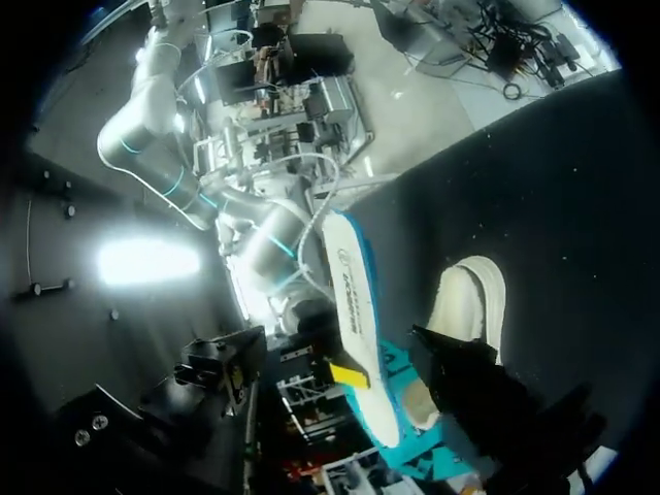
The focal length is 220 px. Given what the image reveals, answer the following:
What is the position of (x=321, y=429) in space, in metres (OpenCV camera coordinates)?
(-0.303, 3.476, 3.296)

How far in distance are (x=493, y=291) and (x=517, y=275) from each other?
0.033m

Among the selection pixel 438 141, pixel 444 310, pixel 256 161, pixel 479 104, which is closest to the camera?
pixel 444 310

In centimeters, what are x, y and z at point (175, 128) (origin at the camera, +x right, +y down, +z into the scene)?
(-349.2, -274.2, 316.3)

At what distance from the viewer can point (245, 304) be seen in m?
5.587

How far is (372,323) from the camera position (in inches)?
5.17

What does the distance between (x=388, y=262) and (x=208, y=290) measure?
5.697 m

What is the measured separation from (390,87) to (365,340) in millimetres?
1632

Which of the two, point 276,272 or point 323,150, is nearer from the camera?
point 276,272

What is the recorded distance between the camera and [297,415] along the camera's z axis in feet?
11.673

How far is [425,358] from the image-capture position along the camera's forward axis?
81 mm

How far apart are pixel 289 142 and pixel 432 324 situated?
3.846m

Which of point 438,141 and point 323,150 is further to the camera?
point 323,150

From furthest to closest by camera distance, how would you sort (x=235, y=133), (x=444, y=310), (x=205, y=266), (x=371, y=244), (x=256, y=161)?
(x=205, y=266), (x=256, y=161), (x=235, y=133), (x=371, y=244), (x=444, y=310)

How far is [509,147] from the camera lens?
0.455ft

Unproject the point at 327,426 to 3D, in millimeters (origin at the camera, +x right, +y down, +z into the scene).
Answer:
(-180, 3421, 3347)

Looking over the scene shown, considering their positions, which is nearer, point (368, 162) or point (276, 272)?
point (276, 272)

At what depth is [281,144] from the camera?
3.410m

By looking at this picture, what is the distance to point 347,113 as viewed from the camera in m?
1.603

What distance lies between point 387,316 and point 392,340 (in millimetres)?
78

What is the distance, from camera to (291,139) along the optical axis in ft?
10.708

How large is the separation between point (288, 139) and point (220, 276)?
4043 mm

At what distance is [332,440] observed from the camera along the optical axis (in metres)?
3.090
